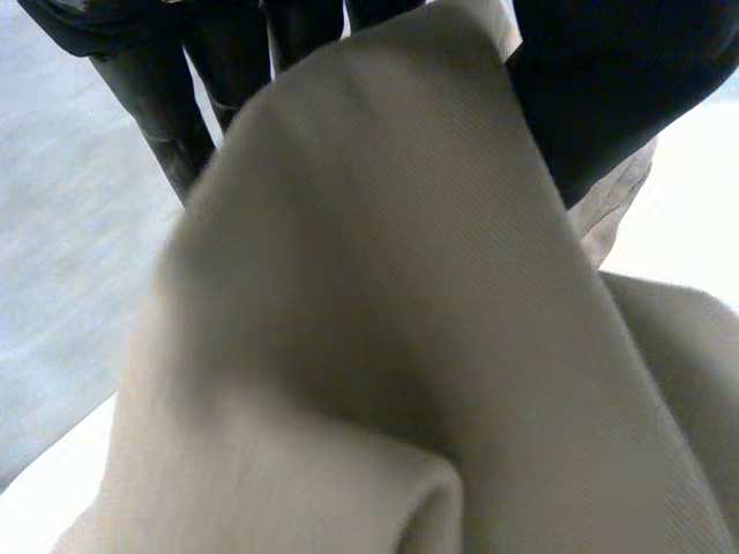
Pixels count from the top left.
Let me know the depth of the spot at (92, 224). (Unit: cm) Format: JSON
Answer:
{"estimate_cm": 58}
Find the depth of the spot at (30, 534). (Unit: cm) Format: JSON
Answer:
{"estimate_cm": 44}
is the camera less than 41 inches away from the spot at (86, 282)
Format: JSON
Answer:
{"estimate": true}
